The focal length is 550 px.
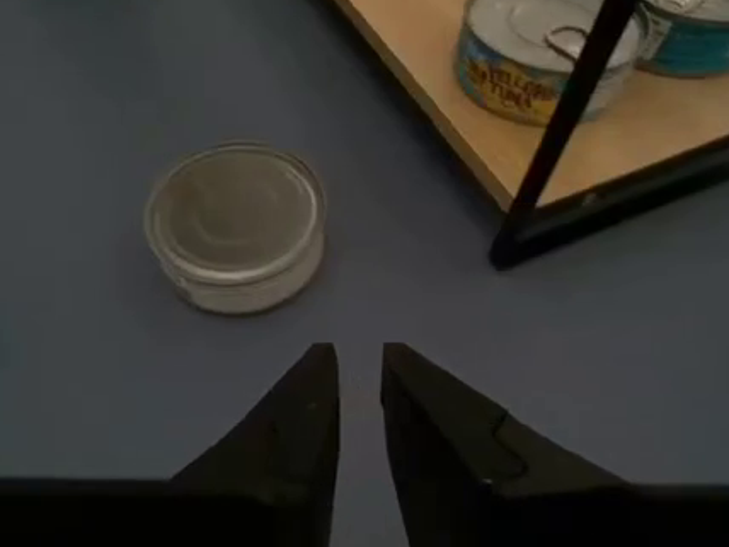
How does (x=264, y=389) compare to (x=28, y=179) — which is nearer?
(x=264, y=389)

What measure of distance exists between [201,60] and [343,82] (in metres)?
0.097

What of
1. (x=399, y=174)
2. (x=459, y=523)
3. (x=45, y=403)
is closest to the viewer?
(x=459, y=523)

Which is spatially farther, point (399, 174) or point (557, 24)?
point (399, 174)

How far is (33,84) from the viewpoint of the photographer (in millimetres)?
340

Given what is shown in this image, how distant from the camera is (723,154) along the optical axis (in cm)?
33.8

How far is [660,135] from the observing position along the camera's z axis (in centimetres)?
28.0

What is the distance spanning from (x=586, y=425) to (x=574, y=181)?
0.350 ft

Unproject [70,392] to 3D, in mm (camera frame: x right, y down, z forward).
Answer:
(-131, 53, 234)

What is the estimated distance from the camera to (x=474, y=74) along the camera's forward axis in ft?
0.900

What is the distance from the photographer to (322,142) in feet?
1.068

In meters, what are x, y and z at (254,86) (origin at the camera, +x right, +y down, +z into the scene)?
(-0.071, -0.121, 0.350)

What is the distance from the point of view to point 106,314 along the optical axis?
0.840 ft

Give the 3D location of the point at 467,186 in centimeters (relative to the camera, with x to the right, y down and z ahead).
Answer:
(5.6, -4.8, 31.4)

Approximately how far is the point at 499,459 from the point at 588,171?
22.8cm

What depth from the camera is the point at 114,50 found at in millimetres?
363

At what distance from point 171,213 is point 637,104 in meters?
0.236

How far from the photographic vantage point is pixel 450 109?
282 millimetres

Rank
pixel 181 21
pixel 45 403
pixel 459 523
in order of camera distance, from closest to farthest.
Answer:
pixel 459 523
pixel 45 403
pixel 181 21

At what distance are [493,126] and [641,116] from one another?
7.4cm

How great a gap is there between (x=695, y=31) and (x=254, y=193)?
22.6 cm

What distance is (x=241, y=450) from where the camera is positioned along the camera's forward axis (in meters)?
0.062

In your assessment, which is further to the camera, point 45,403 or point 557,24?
point 557,24
